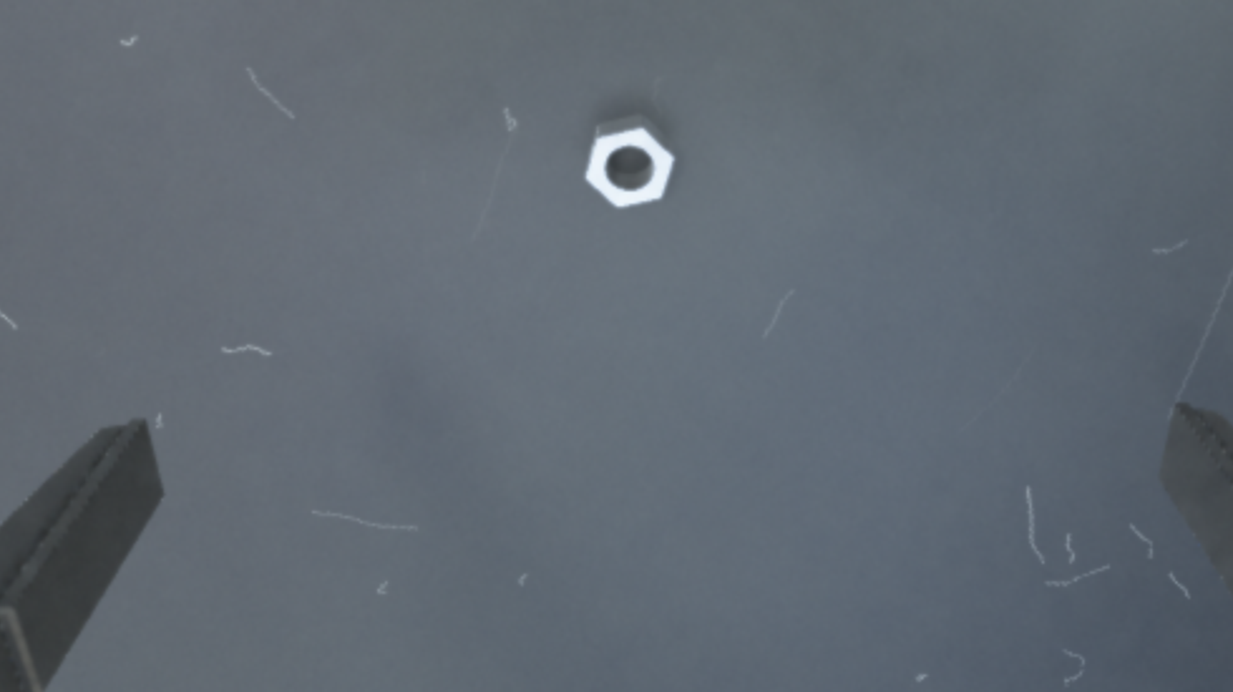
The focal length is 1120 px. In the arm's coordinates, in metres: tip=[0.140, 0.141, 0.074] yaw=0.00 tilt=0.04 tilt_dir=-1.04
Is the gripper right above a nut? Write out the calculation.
Nut: at (620, 182)
Spot straight below the gripper: (658, 220)
Gap right in the picture ≈ -0.005 m
Gap up in the picture ≈ 0.007 m
Picture right, in the arm's axes = (cos(yaw), sin(yaw)) = (cos(0.00), sin(0.00)) = (1.000, 0.000)
Picture up, in the arm's axes = (-sin(yaw), cos(yaw)) = (0.000, 1.000)
Move = gap right × picture right + gap up × picture up = -0.005 × (1.000, 0.000) + 0.007 × (0.000, 1.000) = (-0.005, 0.007) m
Goal = tip + move = (0.140, 0.141) + (-0.005, 0.007) = (0.135, 0.148) m
Length of the move = √((-0.005)² + 0.007²) = 0.009 m
Lined up (within 0.02 m)? 0.009 < 0.02, so yes
